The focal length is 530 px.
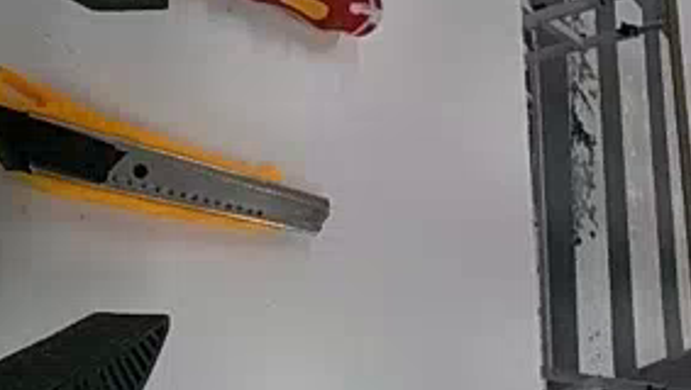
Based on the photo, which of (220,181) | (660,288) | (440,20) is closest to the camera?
(220,181)

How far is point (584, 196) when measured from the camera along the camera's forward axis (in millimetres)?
2468

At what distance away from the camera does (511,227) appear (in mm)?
433

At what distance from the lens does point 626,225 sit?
2829 millimetres

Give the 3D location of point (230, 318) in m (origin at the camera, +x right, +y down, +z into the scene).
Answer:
(-0.052, 0.055, 0.246)

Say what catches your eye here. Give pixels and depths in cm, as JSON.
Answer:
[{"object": "knife", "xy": [155, 171], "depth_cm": 20.3}]

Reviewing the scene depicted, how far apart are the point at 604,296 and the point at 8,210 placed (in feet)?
9.01

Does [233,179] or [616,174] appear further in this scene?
[616,174]

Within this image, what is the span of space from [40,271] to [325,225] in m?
0.14

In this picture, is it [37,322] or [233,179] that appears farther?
[233,179]

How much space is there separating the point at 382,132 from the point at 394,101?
2.5 centimetres

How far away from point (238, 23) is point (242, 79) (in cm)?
2.8

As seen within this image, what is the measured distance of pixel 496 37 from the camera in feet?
1.44

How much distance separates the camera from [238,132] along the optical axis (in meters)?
0.25

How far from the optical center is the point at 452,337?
0.36m

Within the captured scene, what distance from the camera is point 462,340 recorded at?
373mm

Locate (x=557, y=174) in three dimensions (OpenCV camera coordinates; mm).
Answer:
(922, -91, 2272)

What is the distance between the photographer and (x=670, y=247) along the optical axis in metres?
3.38
